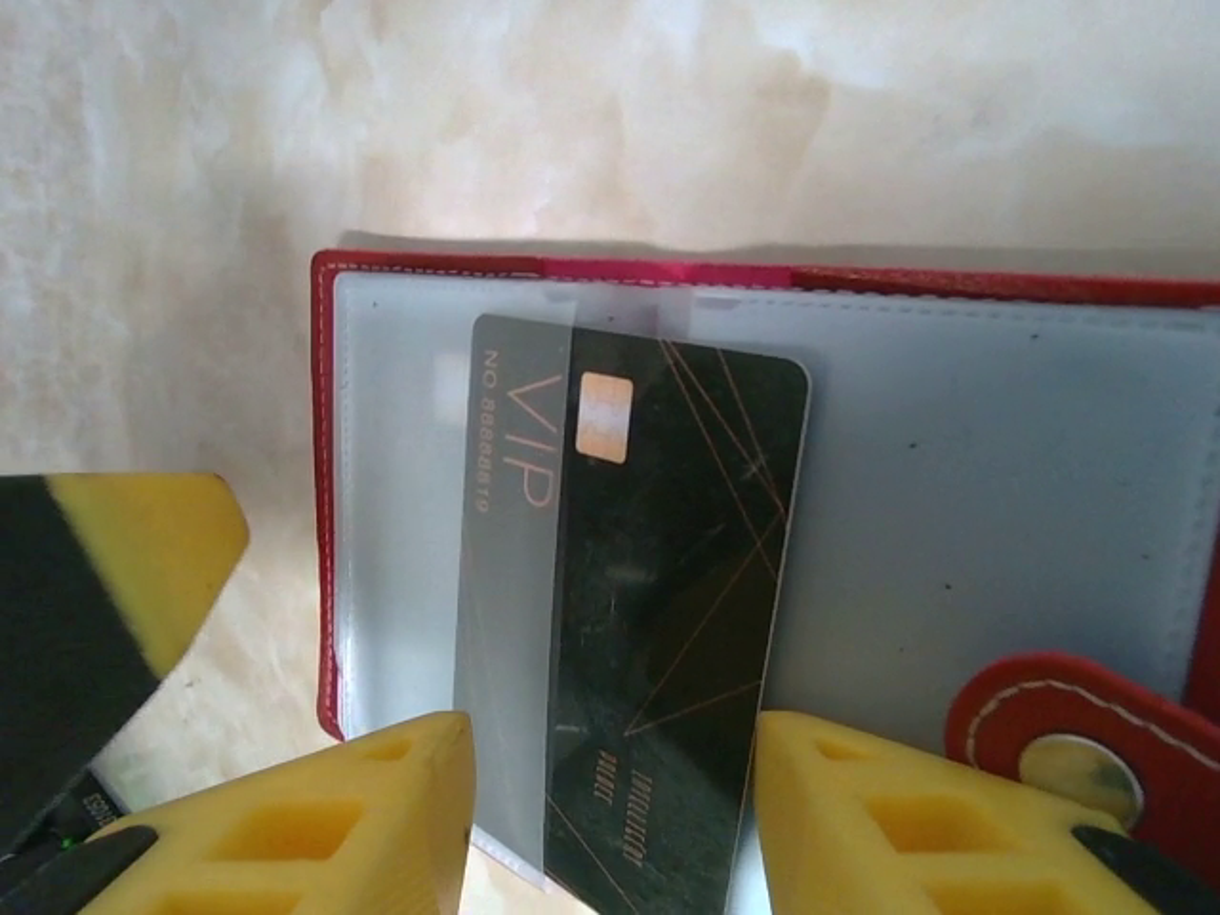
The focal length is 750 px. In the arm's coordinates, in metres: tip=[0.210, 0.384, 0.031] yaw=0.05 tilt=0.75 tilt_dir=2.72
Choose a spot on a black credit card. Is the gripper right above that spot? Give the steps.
Black credit card: at (649, 572)
Going straight down, the gripper lands at: (677, 710)
Offset right in the picture: about -0.005 m
Offset up in the picture: about 0.019 m
Picture right, in the arm's axes = (cos(yaw), sin(yaw)) = (cos(0.05), sin(0.05)) = (0.999, 0.050)
Picture up, in the arm's axes = (-sin(yaw), cos(yaw)) = (-0.050, 0.999)
Move = offset right * picture right + offset up * picture up = -0.005 * (0.999, 0.050) + 0.019 * (-0.050, 0.999) = (-0.006, 0.019) m
Target = tip + move = (0.210, 0.384) + (-0.006, 0.019) = (0.204, 0.403) m
Distance to move = sqrt((-0.006)^2 + 0.019^2) = 0.01992 m
Lined up (within 0.02 m)? 0.01992 < 0.02, so yes
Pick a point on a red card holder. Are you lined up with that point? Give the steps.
Red card holder: at (326, 496)
Going straight down, the gripper lands at: (677, 710)
Offset right in the picture: about -0.090 m
Offset up in the picture: about 0.021 m
Picture right, in the arm's axes = (cos(yaw), sin(yaw)) = (cos(0.05), sin(0.05)) = (0.999, 0.050)
Picture up, in the arm's axes = (-sin(yaw), cos(yaw)) = (-0.050, 0.999)
Move = offset right * picture right + offset up * picture up = -0.090 * (0.999, 0.050) + 0.021 * (-0.050, 0.999) = (-0.091, 0.016) m
Target = tip + move = (0.210, 0.384) + (-0.091, 0.016) = (0.119, 0.400) m
Distance to move = sqrt((-0.091)^2 + 0.016^2) = 0.092 m
Lined up (within 0.02 m)? 0.092 >= 0.02, so no
